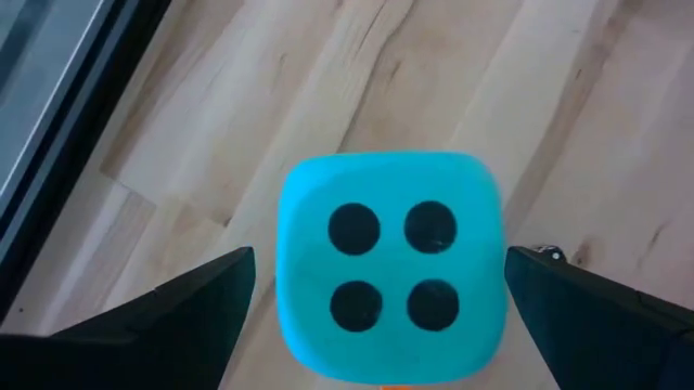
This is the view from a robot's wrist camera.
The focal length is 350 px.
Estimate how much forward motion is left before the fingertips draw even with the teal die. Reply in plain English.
Approx. 0.6cm.
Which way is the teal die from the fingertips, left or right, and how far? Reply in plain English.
Something like 0.4cm right.
